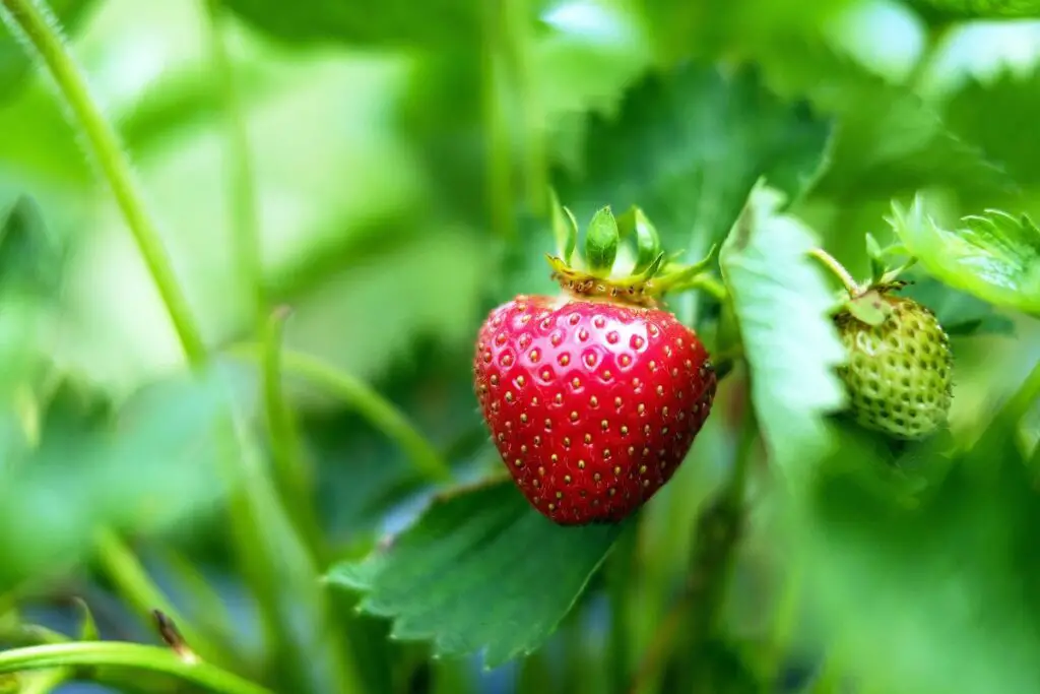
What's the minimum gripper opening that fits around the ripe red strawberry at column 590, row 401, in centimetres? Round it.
3 cm.
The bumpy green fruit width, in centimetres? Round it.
2 cm.
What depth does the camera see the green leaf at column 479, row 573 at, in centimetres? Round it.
22 cm.
